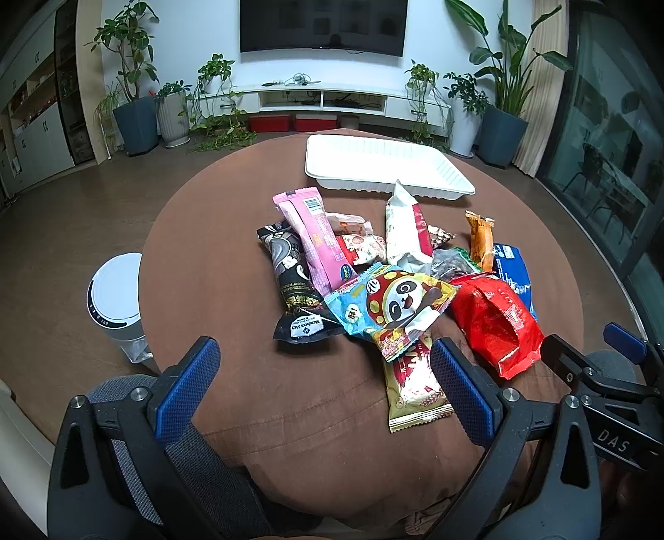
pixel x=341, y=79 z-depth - 174 cm
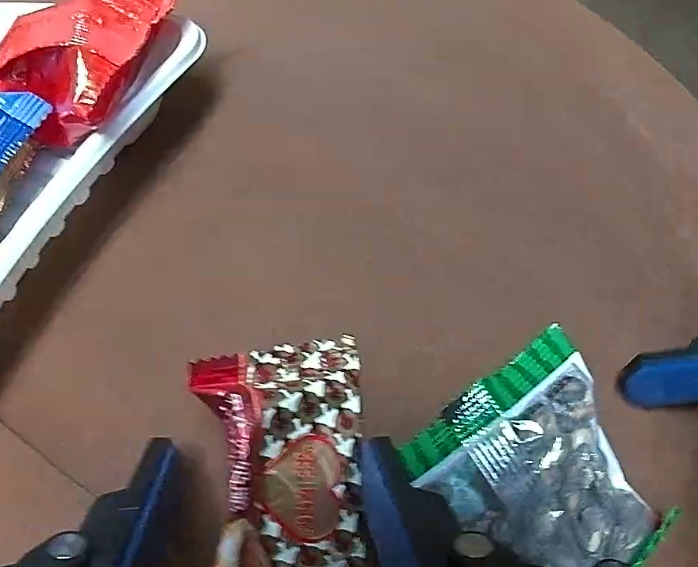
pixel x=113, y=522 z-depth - 7 cm
